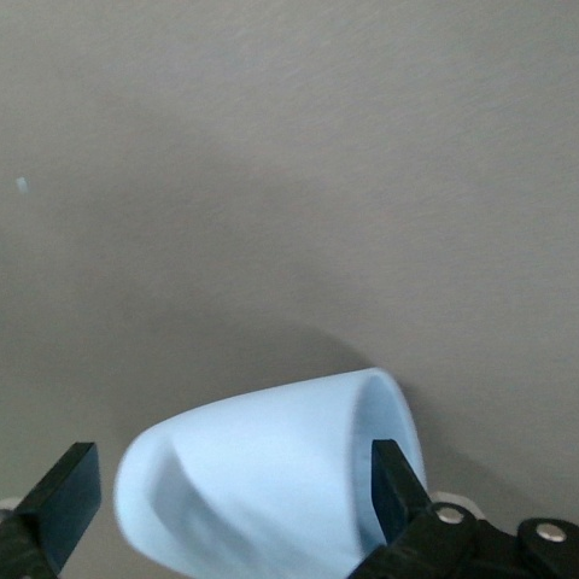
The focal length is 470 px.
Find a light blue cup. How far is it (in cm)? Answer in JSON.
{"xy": [247, 485], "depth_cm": 14.5}
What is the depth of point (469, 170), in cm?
17.0
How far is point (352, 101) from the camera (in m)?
0.182
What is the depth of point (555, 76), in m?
0.156
